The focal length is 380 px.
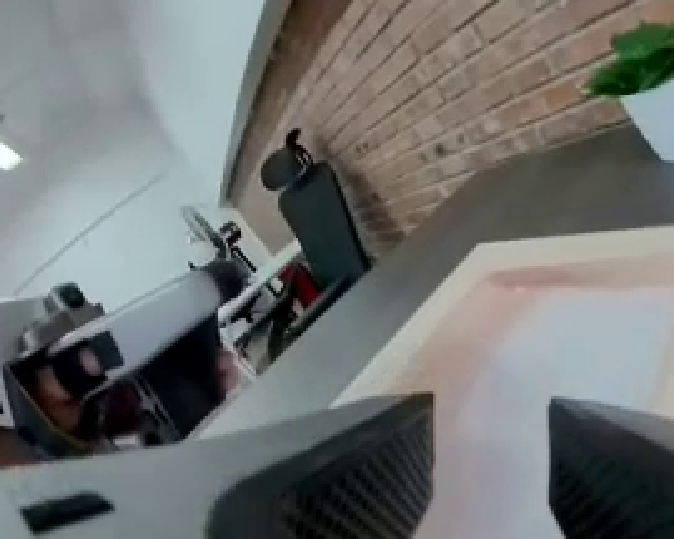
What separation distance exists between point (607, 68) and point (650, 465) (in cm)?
43.4

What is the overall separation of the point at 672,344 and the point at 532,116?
598 millimetres

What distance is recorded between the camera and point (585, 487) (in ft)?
0.241

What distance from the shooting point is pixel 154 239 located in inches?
167.35

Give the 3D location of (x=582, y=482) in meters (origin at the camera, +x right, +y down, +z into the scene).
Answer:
(0.054, 0.056, 0.075)

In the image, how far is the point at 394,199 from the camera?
1.346 m

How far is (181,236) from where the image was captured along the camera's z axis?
4301mm

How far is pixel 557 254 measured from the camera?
25.8 centimetres

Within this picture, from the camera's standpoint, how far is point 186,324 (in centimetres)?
21.5

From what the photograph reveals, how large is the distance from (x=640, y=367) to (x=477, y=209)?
497 mm

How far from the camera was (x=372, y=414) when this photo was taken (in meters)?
0.093

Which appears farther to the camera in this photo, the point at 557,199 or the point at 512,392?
the point at 557,199

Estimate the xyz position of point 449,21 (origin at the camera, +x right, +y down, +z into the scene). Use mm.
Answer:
(187, -490, 634)

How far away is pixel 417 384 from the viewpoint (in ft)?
0.929

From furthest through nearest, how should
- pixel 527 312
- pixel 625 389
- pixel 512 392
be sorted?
pixel 527 312, pixel 512 392, pixel 625 389

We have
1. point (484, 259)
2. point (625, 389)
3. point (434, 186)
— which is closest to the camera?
point (625, 389)

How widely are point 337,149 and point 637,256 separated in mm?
1330

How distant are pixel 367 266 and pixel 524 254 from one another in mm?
1147

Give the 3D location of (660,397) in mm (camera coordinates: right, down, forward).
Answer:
(172, 82, 158)

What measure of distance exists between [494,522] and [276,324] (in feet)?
5.411

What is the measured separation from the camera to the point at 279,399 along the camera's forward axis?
0.575 meters

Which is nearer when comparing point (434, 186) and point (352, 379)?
point (352, 379)

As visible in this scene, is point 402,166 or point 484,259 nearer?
point 484,259
